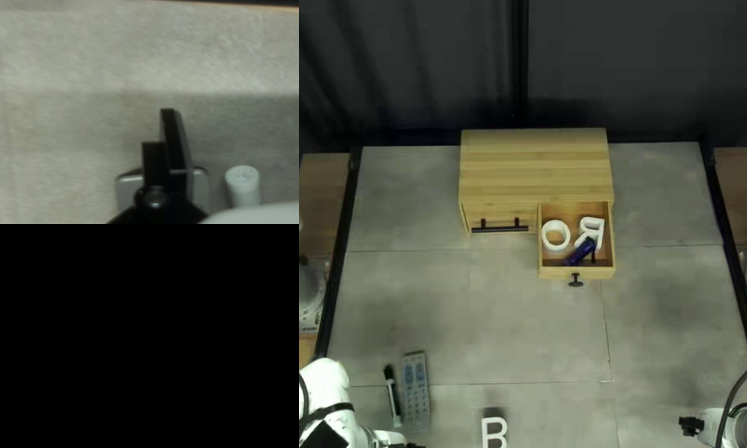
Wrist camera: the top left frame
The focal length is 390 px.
The distance between the camera and the surface at [182, 92] comes out to 20.2cm.
The distance between the camera and the surface at [176, 18] comes out to 18.4cm.
The distance between the camera and the surface at [53, 192] comes out to 23.2cm.
The distance between the camera and the surface at [201, 199] comes out to 22.0cm.
The distance between the camera and the surface at [20, 203] comes out to 23.6cm.
The distance between the camera and the surface at [171, 104] comes out to 20.5cm.
The depth of the surface at [224, 114] is 20.7cm.
